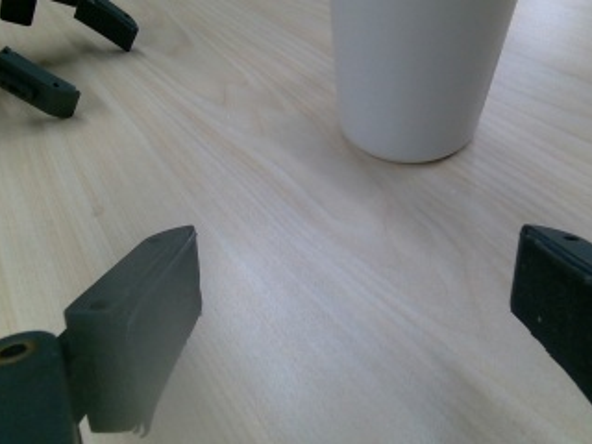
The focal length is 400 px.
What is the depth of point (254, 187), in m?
0.189
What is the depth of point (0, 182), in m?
0.205
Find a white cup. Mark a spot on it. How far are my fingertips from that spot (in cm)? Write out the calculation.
Where the fingertips would meet: at (351, 245), depth ≈ 11.2 cm
White cup: at (419, 74), depth ≈ 15.4 cm
Ahead = object depth − fingertip depth = 15.4 − 11.2 = 4.2 cm
Right of the fingertips ≈ 2.9 cm
Down from the fingertips ≈ -6.3 cm
Straight-line distance = √(ahead² + right² + down²) = √(4.2² + 2.9² + (-6.3)²) = 8.1 cm
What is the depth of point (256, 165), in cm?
19.9
